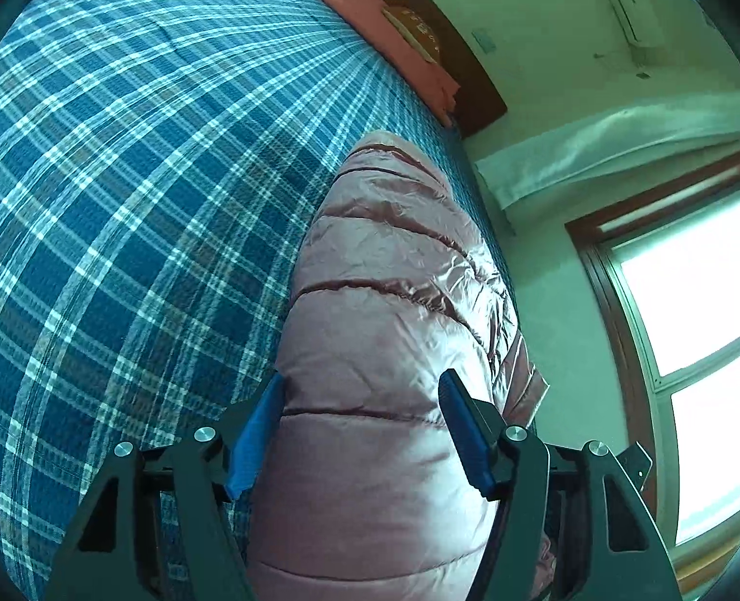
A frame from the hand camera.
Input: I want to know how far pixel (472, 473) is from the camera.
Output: It's roughly 7.7 cm from the lens.
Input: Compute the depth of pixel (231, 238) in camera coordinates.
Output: Roughly 17.3 cm.
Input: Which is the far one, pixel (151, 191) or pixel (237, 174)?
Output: I'd go with pixel (237, 174).
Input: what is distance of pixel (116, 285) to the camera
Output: 10.5 cm or so.
